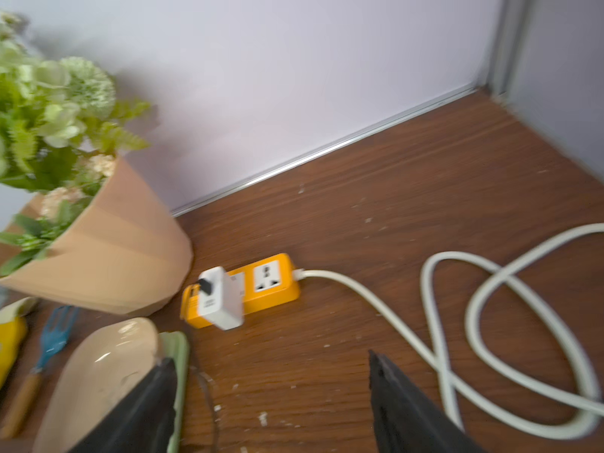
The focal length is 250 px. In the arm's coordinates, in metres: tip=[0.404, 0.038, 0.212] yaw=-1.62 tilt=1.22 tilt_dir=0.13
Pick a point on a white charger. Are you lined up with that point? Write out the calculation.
White charger: at (219, 295)
Where the gripper would land, going straight down: (359, 428)
Offset right in the picture ≈ -0.108 m
Offset up in the picture ≈ 0.104 m
Picture right, in the arm's axes = (cos(yaw), sin(yaw)) = (cos(-1.62), sin(-1.62)) = (-0.049, -0.999)
Picture up, in the arm's axes = (-sin(yaw), cos(yaw)) = (0.999, -0.049)
Move = offset right × picture right + offset up × picture up = -0.108 × (-0.049, -0.999) + 0.104 × (0.999, -0.049) = (0.109, 0.103) m
Goal = tip + move = (0.404, 0.038) + (0.109, 0.103) = (0.513, 0.141) m
Distance to move = √(0.109² + 0.103²) = 0.150 m
Lined up (within 0.02 m)? 0.150 ≥ 0.02, so no
